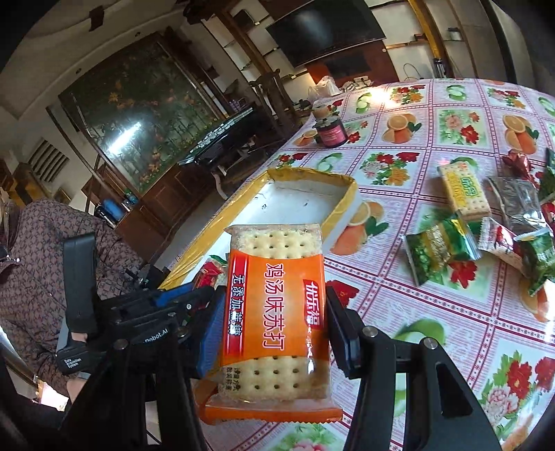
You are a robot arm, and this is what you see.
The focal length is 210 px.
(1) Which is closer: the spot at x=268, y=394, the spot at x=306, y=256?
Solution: the spot at x=268, y=394
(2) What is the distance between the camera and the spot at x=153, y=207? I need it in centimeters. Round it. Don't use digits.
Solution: two hundred fifty-three centimetres
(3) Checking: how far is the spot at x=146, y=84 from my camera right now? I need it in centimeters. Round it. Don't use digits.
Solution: two hundred eleven centimetres
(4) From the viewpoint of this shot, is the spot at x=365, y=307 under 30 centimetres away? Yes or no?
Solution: yes
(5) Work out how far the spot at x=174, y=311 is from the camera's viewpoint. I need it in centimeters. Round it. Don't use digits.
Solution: sixteen centimetres
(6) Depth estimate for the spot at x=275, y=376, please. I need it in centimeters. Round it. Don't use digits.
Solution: eight centimetres
